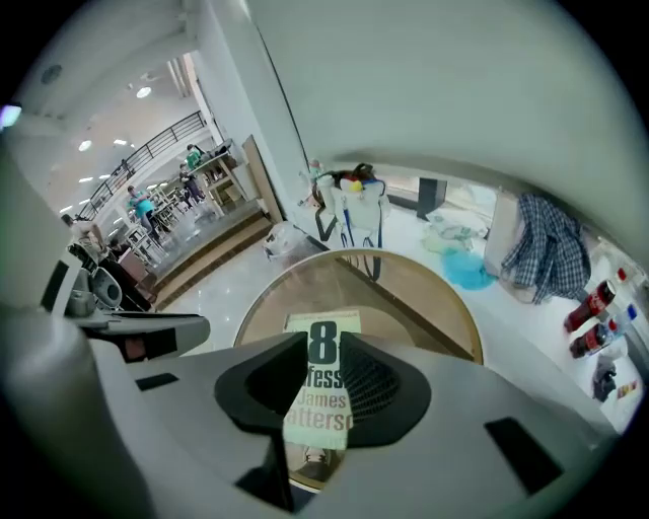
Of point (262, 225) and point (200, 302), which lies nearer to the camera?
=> Point (200, 302), by the look of it.
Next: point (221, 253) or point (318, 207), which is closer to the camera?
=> point (318, 207)
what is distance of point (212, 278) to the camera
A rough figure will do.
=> That's 1.5 m.
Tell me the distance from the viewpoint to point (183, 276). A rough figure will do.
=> I'd say 1.6 m.
